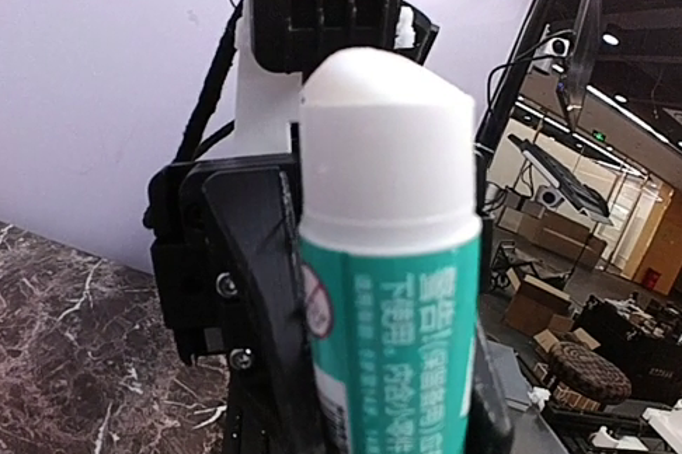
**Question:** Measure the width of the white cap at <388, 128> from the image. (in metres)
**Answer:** 0.020 metres

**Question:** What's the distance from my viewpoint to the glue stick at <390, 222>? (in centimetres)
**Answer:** 5.2 centimetres or so.

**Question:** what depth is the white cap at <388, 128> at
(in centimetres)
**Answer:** Close to 5.0 centimetres.

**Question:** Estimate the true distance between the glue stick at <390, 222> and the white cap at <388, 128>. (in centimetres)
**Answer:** The distance is about 1.0 centimetres.

